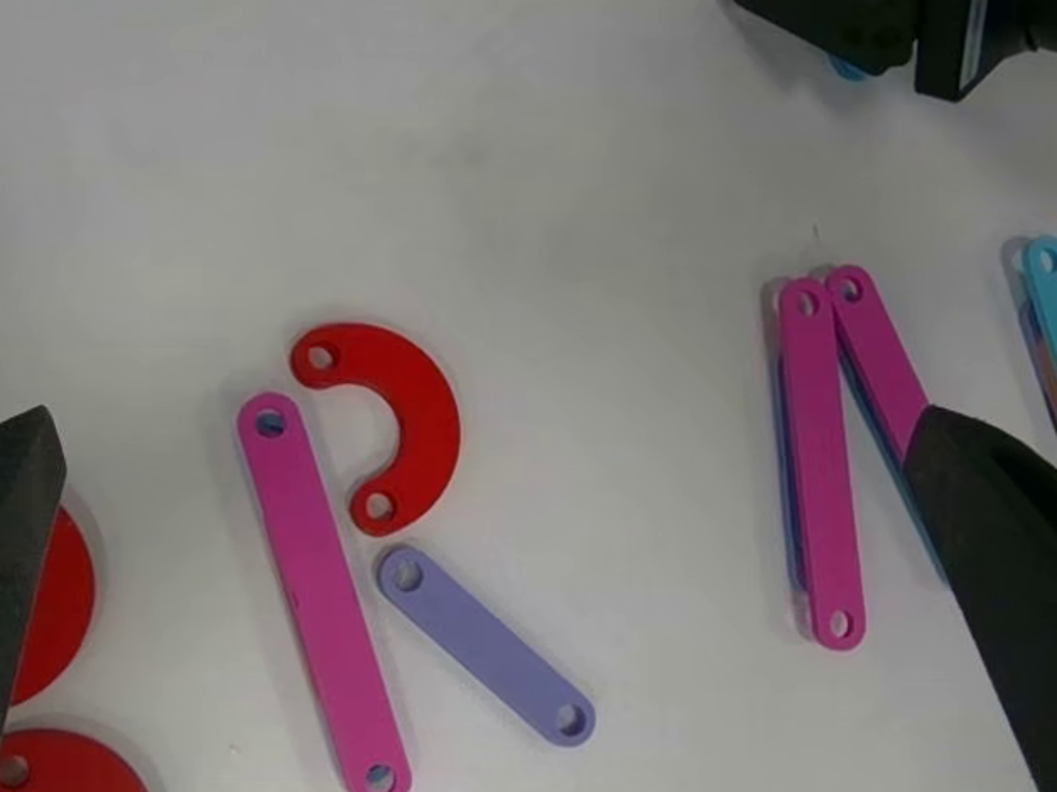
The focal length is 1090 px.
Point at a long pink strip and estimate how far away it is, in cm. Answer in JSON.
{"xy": [819, 485], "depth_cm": 37.6}
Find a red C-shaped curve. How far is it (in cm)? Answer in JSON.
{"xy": [355, 355], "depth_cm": 34.8}
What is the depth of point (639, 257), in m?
0.381
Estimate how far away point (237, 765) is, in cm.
32.9
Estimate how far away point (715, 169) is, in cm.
39.3
